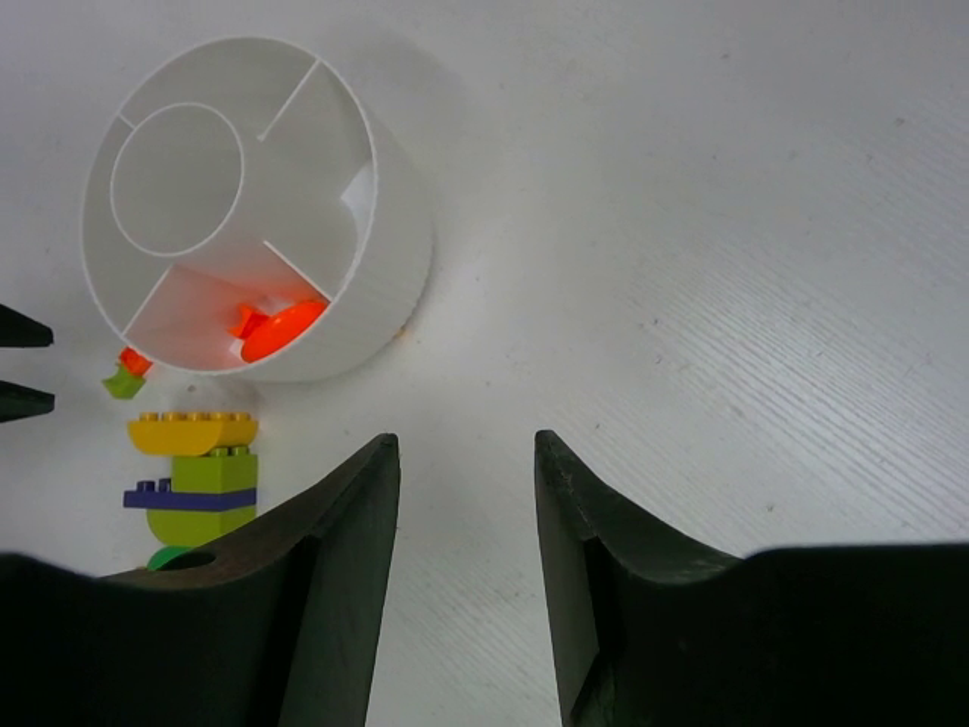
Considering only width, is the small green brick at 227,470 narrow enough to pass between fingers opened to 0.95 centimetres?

No.

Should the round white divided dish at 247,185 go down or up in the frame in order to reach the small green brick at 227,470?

Down.

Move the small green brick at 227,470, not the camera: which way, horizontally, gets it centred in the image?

Right.

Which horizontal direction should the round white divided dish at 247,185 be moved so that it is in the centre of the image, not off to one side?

Right.

